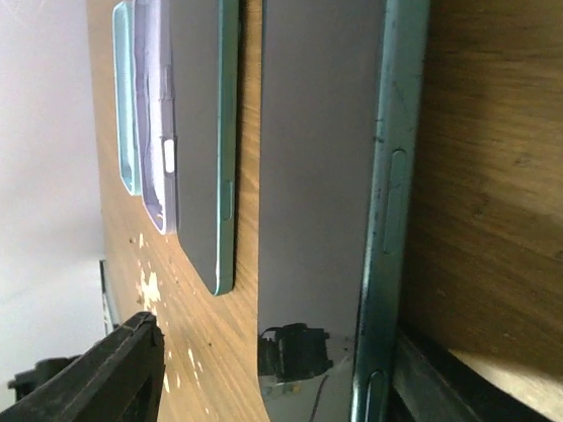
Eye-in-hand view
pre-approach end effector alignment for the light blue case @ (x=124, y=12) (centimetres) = left 11.4 and up 6.4
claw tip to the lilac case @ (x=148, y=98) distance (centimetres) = 22.5
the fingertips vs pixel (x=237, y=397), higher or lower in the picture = higher
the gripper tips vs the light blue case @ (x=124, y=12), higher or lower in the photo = lower
